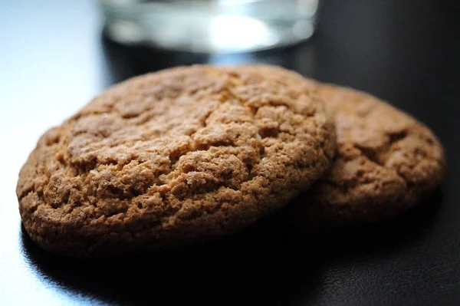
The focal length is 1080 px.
1. So how far away from us is the spot at pixel x=286, y=245 in this picture? In meters, please.
0.236
2. What distance separates the spot at pixel x=18, y=233 from the camera? In meters, please.
0.242
3. what is distance of the cookie at x=173, y=159 to the camera
In meters, please.
0.230
